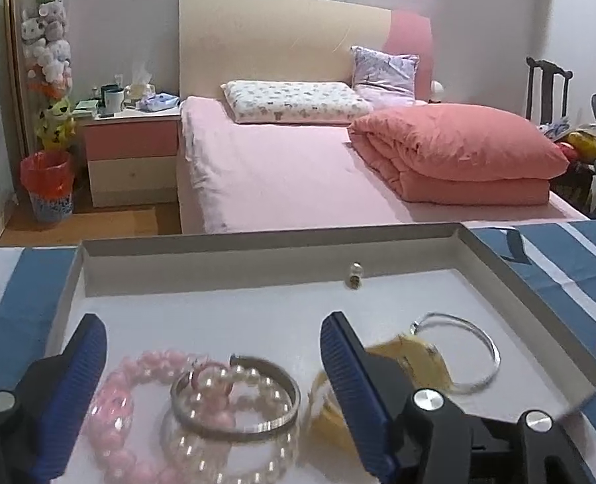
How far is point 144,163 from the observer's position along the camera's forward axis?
176.0 cm

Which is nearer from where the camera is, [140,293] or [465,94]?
[140,293]

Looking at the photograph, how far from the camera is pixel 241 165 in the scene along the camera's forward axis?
130.0 cm

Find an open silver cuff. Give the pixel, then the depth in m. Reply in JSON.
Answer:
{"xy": [236, 402], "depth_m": 0.208}

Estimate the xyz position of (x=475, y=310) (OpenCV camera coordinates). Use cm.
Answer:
(14.5, 5.5, 30.4)

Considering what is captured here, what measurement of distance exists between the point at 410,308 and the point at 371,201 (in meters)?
0.912

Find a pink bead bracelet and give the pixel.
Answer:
[117,418]

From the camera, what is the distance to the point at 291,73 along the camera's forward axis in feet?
6.656

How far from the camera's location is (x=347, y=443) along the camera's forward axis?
0.607 feet

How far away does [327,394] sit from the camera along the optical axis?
198mm

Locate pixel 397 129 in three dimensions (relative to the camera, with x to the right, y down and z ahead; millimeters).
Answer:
(328, -350, 1244)

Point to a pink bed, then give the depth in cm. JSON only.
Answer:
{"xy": [283, 180], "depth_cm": 123.4}

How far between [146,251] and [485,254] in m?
0.278

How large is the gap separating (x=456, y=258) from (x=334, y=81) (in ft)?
6.457

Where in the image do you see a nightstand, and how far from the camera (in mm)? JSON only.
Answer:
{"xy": [130, 160], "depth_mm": 1734}

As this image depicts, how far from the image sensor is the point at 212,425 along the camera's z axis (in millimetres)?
176

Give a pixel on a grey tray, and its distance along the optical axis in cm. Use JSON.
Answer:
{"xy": [541, 306], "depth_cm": 26.8}

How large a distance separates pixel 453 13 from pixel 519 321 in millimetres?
2580

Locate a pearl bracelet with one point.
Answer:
(252,477)

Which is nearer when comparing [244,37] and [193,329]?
[193,329]

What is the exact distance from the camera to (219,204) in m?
1.070

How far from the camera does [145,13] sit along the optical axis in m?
1.700

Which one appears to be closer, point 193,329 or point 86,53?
point 193,329
